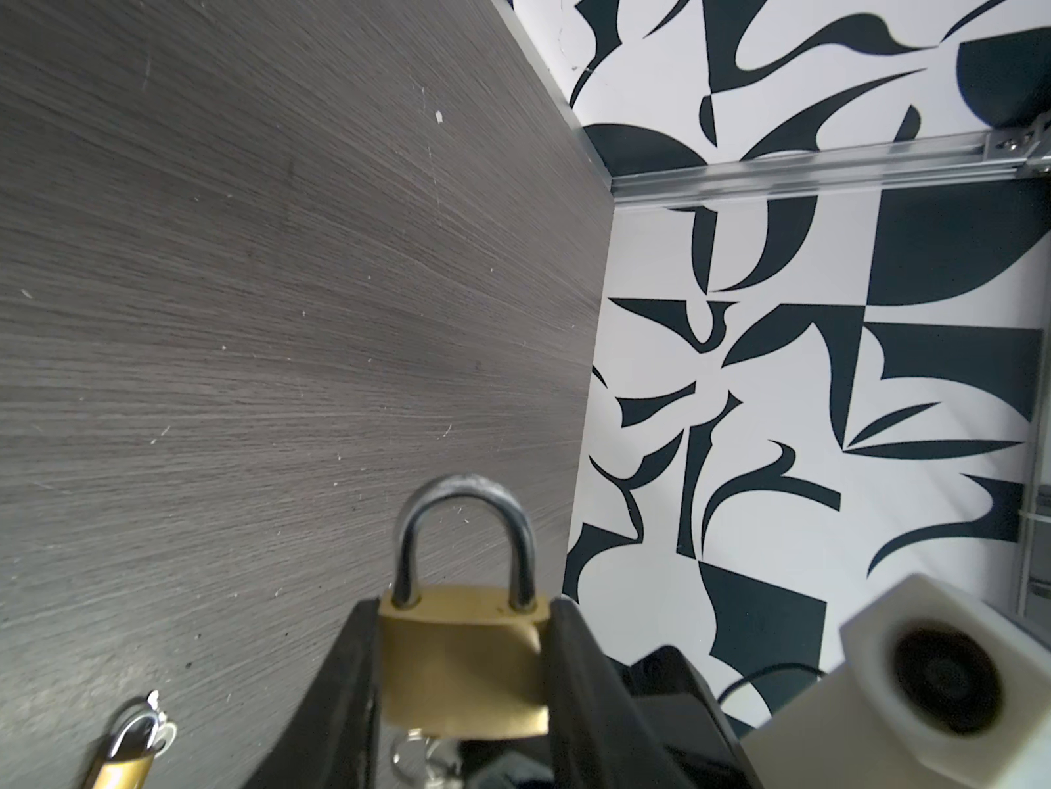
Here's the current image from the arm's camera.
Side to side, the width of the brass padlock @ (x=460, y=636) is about 1.3 in.
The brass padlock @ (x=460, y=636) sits 3.2 in from the camera.
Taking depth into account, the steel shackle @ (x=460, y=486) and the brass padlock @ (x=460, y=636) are 1.0 in apart.
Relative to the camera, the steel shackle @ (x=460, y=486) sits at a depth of 3.3 in.
